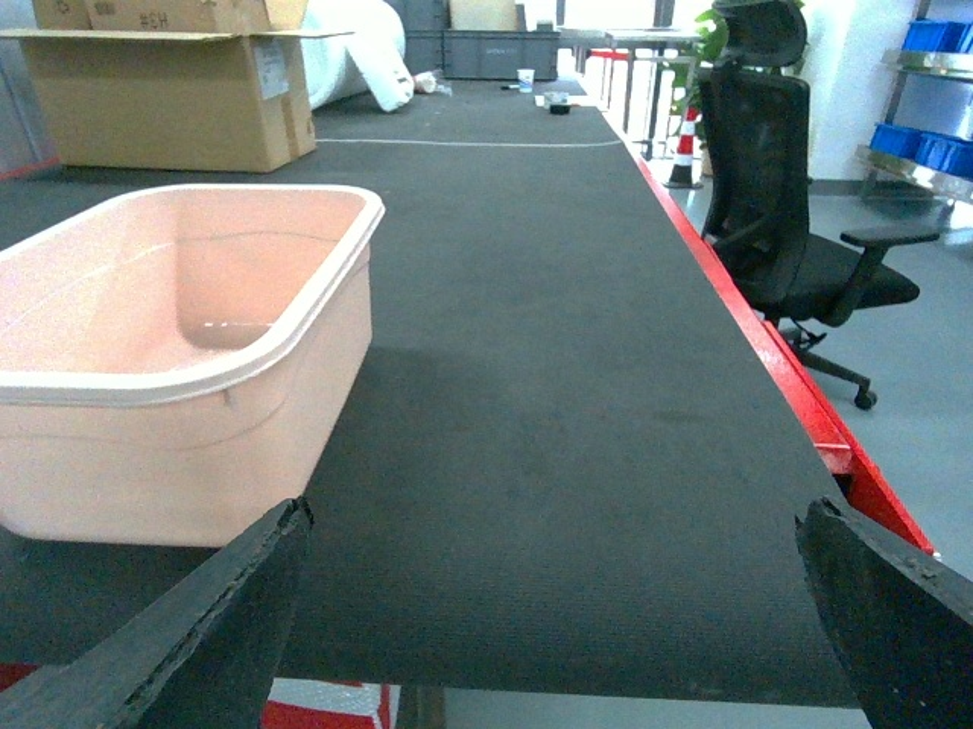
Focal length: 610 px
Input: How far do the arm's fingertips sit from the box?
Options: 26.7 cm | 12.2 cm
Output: 26.7 cm
